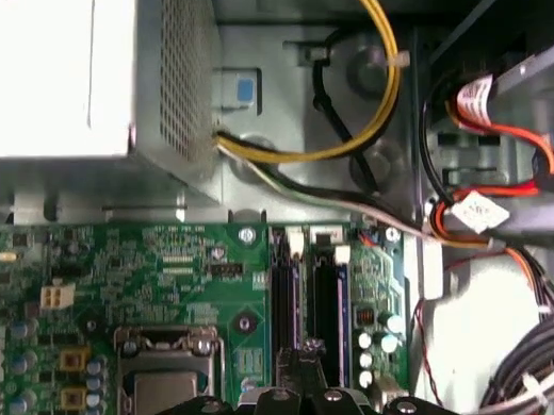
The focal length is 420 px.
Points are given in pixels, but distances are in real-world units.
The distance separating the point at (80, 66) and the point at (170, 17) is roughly 4cm.
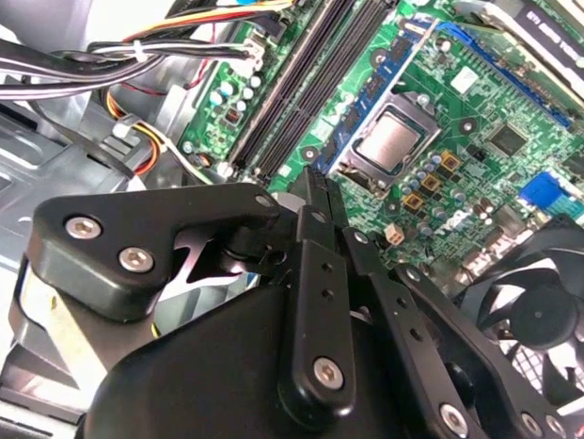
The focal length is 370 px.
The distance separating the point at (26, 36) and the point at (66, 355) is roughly 26cm.
